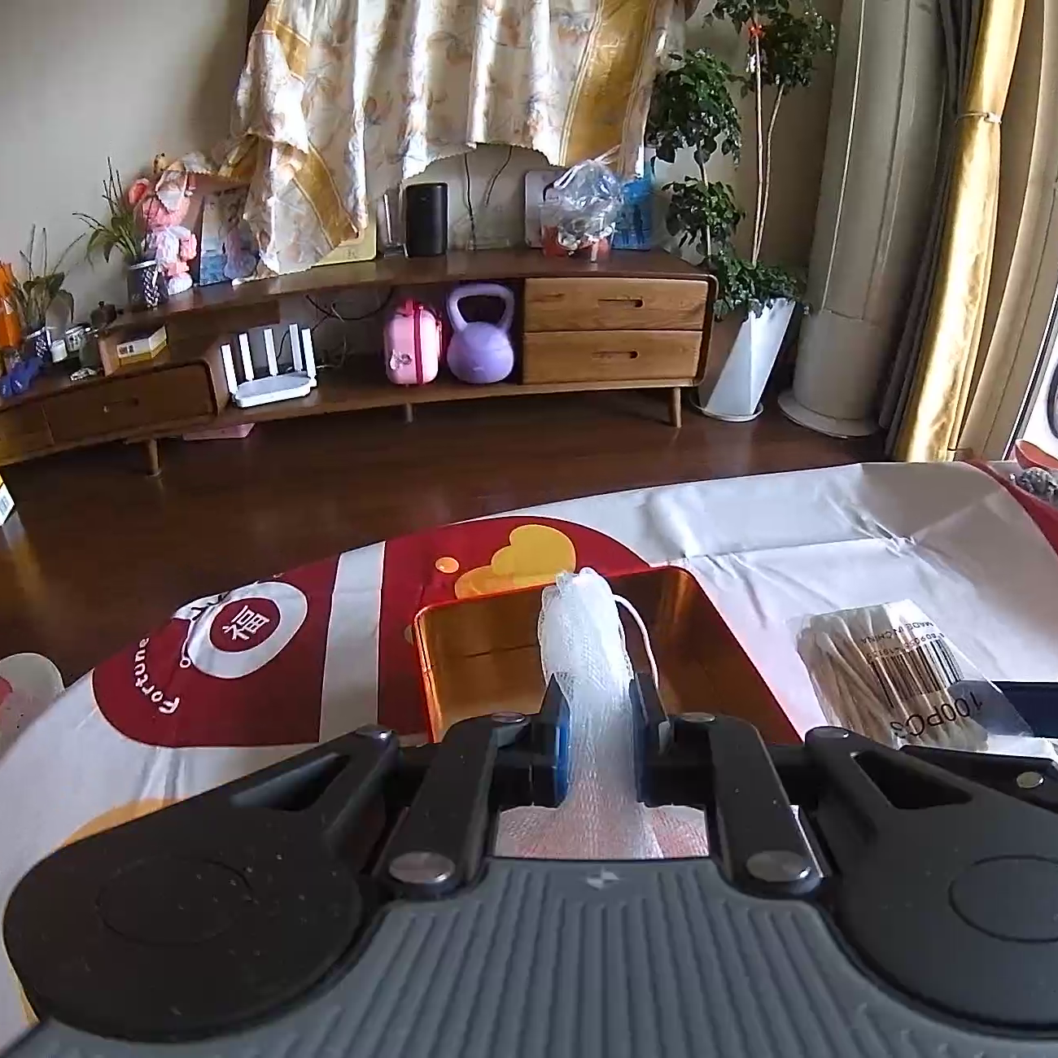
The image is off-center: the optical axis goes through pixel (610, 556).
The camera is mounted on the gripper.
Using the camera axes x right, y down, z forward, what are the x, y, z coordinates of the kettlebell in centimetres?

(-29.4, -47.2, 146.9)

